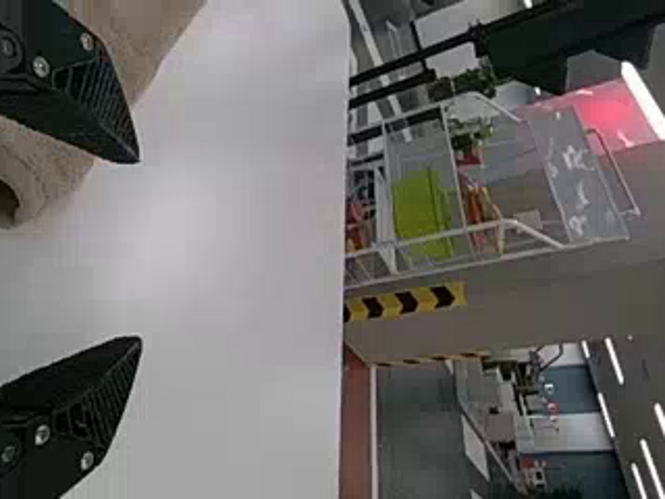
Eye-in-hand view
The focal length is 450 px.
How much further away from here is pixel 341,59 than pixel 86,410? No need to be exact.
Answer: 0.8 metres
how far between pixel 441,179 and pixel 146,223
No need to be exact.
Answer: 1.7 metres
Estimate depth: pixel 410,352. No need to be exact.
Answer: 2.9 metres
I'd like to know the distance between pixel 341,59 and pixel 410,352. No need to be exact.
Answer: 2.3 metres
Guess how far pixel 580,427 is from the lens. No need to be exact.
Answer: 9.3 metres
